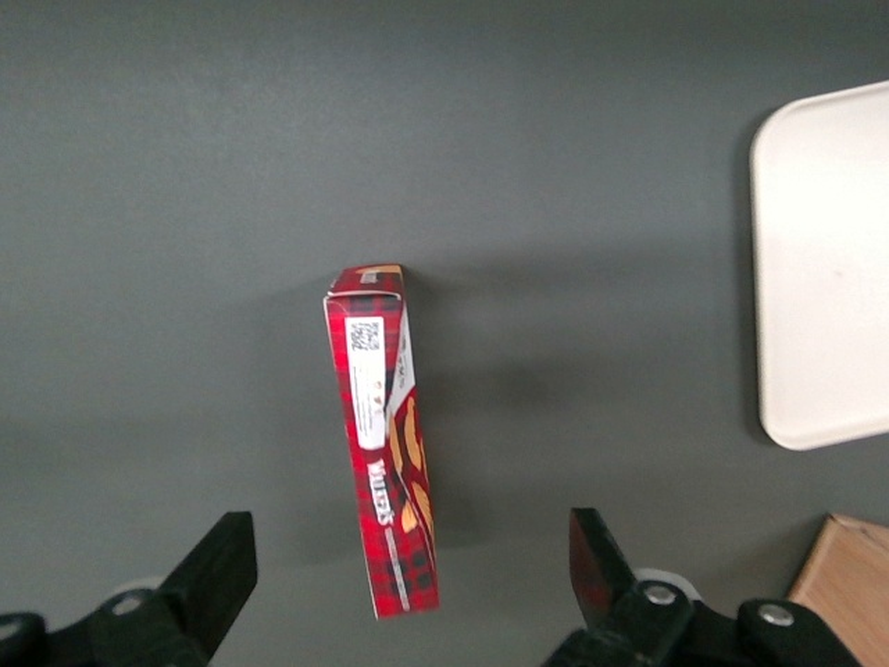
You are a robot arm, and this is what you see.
Operator: Do I correct left or right to get aligned with the tray at [820, 264]?
Robot: right
Operator: Does the TCP fall short of the tray at [820, 264] after 7 inches along its heading?
Robot: Yep.
Operator: How far into the scene is the red cookie box at [385, 443], counting from the camera in inches?
Robot: 11.8
Operator: If I want the jaws centered on the tray at [820, 264] vertically in the wrist view, how far up or down do I go in inches? Count up as positive.
Robot: 2.7
Operator: Is the target, the red cookie box at [385, 443], left or right of where the fingers are?
Robot: left
